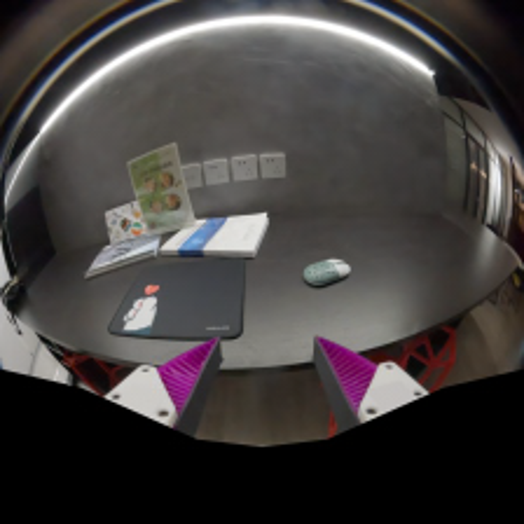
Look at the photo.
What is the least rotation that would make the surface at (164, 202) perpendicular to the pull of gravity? About 89 deg.
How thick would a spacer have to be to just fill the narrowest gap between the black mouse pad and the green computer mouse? About 5 inches.
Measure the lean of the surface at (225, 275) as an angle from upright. About 89 deg.
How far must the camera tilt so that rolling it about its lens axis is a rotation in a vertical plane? About 33 deg.
